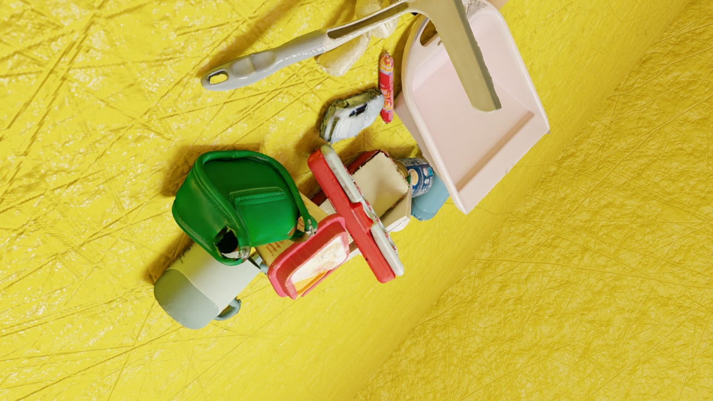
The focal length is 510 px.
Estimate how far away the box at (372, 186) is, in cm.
76.7
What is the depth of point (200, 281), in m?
0.589
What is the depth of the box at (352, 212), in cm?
69.1
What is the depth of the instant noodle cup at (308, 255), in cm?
65.5
